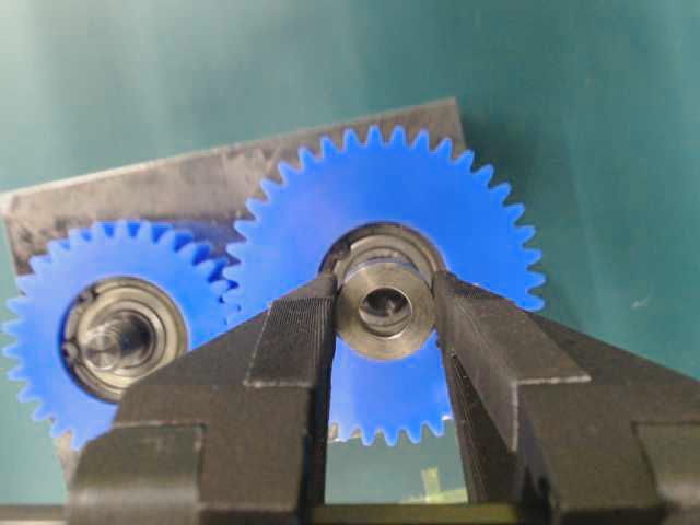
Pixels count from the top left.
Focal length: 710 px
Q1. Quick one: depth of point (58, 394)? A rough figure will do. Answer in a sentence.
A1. The camera is separated from point (58, 394) by 19 cm.

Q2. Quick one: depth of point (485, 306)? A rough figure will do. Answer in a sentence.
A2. The camera is separated from point (485, 306) by 13 cm.

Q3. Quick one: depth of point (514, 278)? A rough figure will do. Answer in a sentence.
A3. The camera is separated from point (514, 278) by 18 cm.

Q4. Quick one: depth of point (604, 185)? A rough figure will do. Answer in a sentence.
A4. The camera is separated from point (604, 185) by 24 cm.

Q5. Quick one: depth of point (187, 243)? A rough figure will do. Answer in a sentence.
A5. The camera is separated from point (187, 243) by 19 cm.

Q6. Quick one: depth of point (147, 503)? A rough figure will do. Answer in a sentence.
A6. The camera is separated from point (147, 503) by 7 cm.

